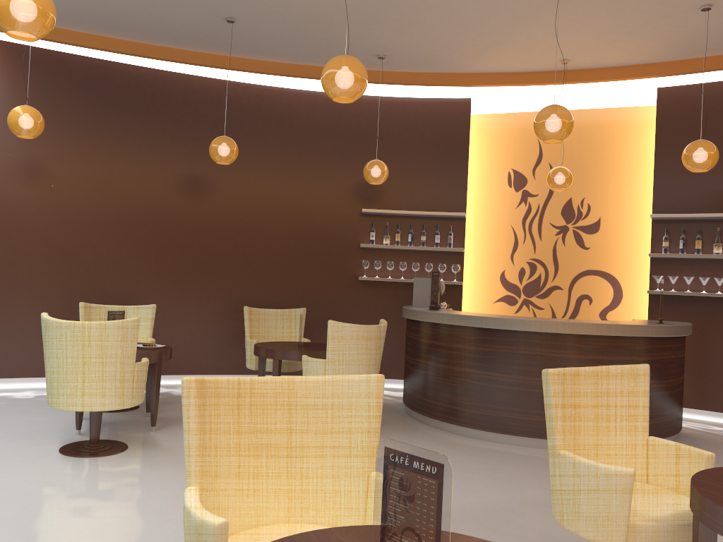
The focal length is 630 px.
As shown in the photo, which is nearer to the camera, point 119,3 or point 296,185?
point 119,3

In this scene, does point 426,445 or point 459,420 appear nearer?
point 426,445

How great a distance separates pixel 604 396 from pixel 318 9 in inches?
185

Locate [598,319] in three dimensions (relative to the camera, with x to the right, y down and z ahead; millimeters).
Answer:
(3110, 635, 8220)

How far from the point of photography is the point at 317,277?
813 centimetres

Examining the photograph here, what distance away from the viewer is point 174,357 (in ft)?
25.1

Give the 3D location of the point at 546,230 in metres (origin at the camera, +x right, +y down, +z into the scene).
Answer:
(2.51, -0.55, 8.49)

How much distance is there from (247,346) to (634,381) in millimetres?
4524

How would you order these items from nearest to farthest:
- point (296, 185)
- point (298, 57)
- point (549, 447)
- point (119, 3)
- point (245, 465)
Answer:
point (245, 465) < point (549, 447) < point (119, 3) < point (298, 57) < point (296, 185)

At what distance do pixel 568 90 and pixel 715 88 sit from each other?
1620mm

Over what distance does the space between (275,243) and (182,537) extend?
16.8 feet

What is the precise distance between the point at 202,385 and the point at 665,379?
15.7 ft

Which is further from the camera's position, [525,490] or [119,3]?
[119,3]

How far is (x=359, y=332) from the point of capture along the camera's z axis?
5295 millimetres

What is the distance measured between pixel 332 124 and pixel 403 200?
4.45ft

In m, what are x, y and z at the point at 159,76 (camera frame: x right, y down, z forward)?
(-2.45, -2.35, 7.57)

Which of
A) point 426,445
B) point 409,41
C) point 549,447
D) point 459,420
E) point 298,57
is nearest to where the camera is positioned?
point 549,447

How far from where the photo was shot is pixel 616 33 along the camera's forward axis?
6.37 meters

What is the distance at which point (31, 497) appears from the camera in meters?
3.65

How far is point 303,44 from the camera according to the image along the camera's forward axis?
7.09 metres

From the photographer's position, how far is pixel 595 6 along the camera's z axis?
5.79 meters

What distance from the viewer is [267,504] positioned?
227 cm

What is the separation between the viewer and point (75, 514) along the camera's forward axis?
11.3 feet
